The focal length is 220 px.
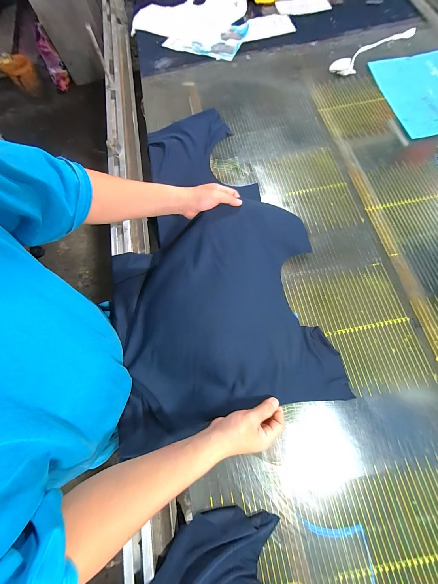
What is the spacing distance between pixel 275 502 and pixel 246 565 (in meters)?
0.105

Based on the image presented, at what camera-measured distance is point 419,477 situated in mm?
419

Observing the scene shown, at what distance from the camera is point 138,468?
0.328 meters

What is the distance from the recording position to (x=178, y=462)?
33.3 centimetres

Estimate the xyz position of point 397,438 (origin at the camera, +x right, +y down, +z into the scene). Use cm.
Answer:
(35.3, 29.1, 44.3)

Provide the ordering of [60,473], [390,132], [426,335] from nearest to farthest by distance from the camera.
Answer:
1. [60,473]
2. [426,335]
3. [390,132]

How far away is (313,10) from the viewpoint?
980mm

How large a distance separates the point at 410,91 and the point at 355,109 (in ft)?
0.697

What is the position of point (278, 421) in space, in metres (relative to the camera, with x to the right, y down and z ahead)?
(0.105, 0.230, 0.398)

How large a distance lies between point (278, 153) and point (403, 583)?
983 millimetres

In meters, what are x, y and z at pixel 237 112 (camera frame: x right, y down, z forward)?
(0.062, -0.604, 0.751)

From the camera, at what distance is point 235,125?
73.6 cm

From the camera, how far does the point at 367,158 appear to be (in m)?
0.682

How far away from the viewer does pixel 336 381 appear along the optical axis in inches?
18.55

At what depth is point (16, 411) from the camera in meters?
0.216

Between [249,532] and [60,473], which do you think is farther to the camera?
[249,532]

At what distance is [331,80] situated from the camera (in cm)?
80.3

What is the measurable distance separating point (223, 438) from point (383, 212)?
678 mm

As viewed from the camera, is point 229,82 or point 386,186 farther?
point 229,82

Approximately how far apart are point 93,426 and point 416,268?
0.754 metres

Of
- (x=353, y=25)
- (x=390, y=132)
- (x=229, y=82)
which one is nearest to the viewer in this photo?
(x=390, y=132)

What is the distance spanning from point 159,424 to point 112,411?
0.109m

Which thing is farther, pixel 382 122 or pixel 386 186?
pixel 382 122
